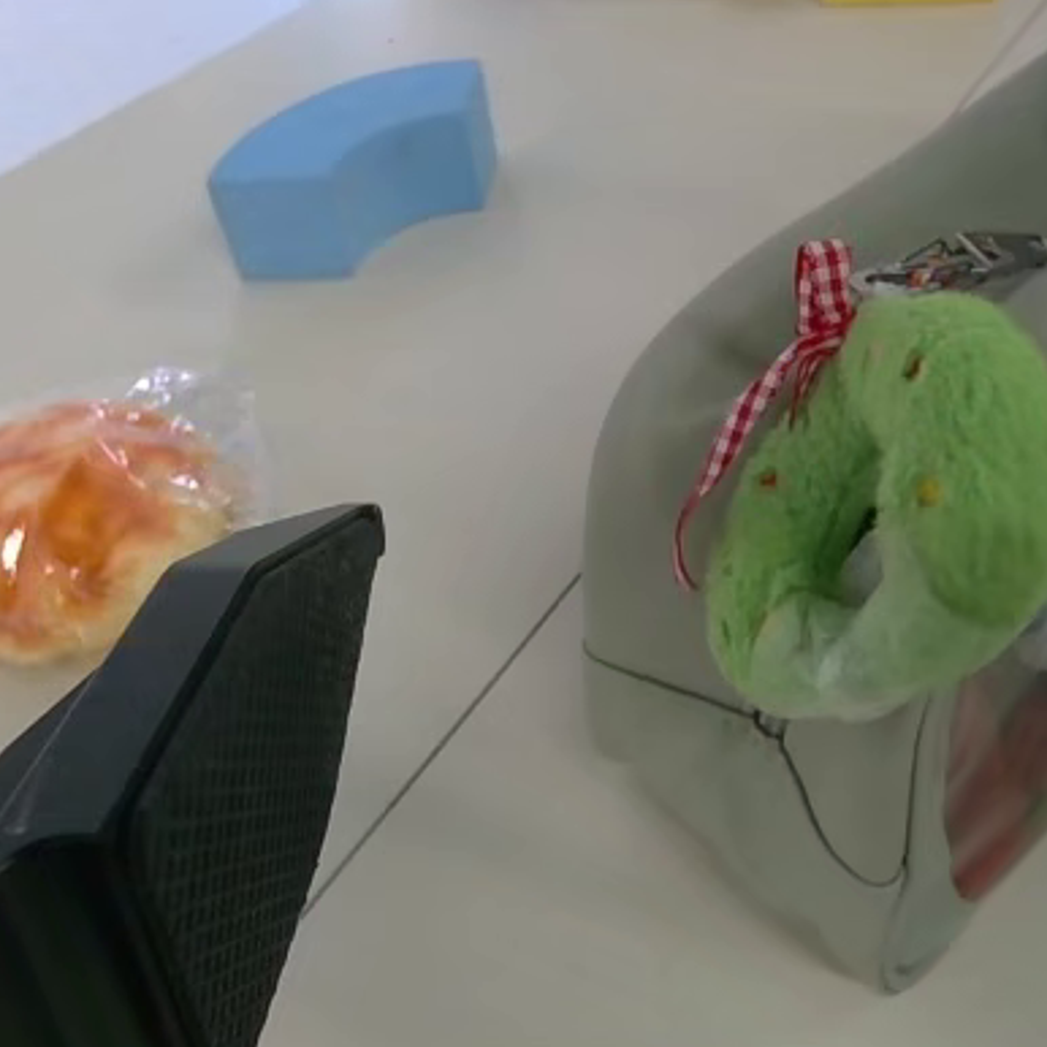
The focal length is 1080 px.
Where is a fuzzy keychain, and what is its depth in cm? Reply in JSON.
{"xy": [926, 438], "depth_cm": 12.5}
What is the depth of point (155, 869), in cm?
6.0
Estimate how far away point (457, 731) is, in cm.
30.5
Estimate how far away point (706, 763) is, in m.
0.24
